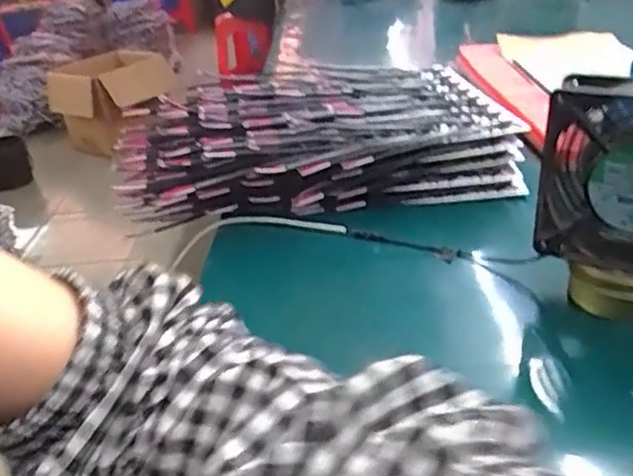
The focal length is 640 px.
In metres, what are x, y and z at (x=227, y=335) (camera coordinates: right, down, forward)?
(-0.038, 0.042, 0.278)

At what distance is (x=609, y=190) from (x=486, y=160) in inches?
7.44

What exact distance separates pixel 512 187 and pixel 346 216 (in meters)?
0.154

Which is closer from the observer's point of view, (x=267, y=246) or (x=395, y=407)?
(x=395, y=407)

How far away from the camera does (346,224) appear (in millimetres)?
586

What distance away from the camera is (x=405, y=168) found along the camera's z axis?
0.594 metres

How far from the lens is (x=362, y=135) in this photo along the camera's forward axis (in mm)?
581

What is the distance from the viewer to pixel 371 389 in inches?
8.13

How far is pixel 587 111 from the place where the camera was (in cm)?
40.5

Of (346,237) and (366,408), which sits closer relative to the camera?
(366,408)

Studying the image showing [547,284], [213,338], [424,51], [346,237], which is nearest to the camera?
[213,338]

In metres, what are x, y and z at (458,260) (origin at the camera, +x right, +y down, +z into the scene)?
(0.114, 0.018, 0.522)

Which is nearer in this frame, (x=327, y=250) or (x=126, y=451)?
(x=126, y=451)

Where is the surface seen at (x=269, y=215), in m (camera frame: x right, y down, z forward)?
(-0.043, -0.021, 0.588)

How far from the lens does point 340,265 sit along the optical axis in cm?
58.1

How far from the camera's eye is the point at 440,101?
62.5cm

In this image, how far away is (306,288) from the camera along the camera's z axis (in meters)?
0.611

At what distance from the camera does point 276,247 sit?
0.602 meters

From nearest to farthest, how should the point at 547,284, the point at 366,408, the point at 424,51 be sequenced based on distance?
1. the point at 366,408
2. the point at 547,284
3. the point at 424,51

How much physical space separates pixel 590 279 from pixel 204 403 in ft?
0.986

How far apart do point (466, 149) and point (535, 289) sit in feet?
0.521

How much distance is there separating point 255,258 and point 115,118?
6.766ft
